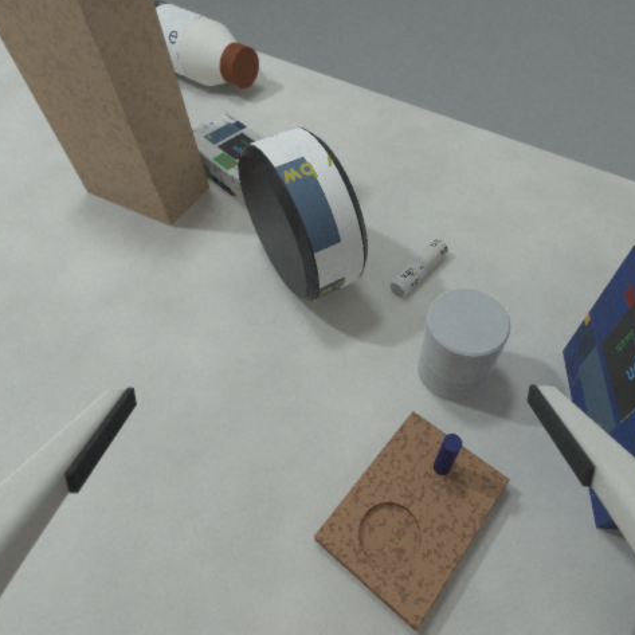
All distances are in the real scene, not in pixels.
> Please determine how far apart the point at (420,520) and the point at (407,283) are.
Around 12.5 cm
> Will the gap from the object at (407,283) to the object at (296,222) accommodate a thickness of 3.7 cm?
No
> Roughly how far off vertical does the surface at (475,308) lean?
Around 90°
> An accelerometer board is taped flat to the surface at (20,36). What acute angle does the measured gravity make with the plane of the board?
Around 0°
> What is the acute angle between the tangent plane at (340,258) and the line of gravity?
Around 10°
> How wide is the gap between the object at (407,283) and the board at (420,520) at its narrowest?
Around 7.2 cm
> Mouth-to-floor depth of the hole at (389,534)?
Around 0.3 cm
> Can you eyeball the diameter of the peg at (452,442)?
Around 0.8 cm
